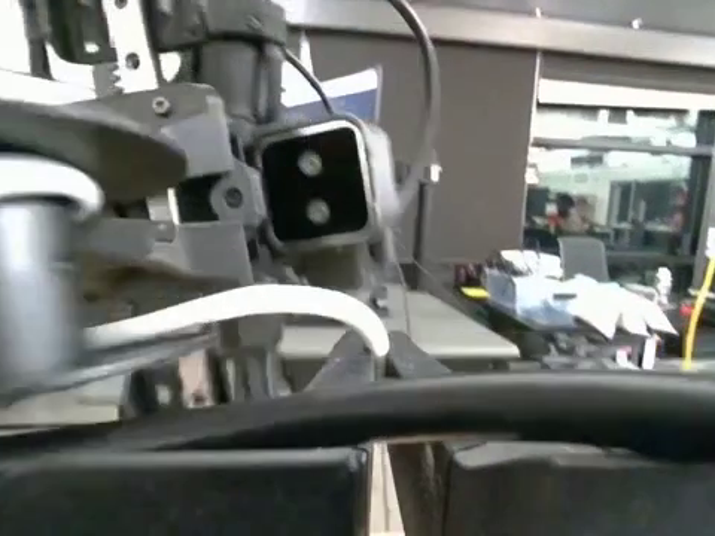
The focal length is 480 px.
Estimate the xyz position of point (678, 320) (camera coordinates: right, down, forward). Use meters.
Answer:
(1.438, 0.238, 2.233)

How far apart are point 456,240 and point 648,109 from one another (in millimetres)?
1738

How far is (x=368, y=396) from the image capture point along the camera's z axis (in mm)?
62

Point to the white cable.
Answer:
(277, 310)

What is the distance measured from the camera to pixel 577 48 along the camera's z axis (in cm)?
324.4

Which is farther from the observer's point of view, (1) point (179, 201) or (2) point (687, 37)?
(2) point (687, 37)

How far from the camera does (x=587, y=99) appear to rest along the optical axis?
3414 mm

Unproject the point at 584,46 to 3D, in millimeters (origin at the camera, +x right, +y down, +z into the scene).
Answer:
(1493, -1462, 3253)

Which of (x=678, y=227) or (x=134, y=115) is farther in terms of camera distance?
(x=678, y=227)

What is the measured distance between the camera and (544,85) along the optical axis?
3331 millimetres

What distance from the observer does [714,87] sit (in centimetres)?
353.4

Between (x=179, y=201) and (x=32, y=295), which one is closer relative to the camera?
(x=32, y=295)

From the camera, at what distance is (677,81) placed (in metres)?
3.483

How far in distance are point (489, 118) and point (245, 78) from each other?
3.268m

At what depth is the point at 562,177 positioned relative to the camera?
138.70 inches

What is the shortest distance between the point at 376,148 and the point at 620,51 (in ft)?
12.569

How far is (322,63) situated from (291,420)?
3.170 metres

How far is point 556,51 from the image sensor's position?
326.5 centimetres
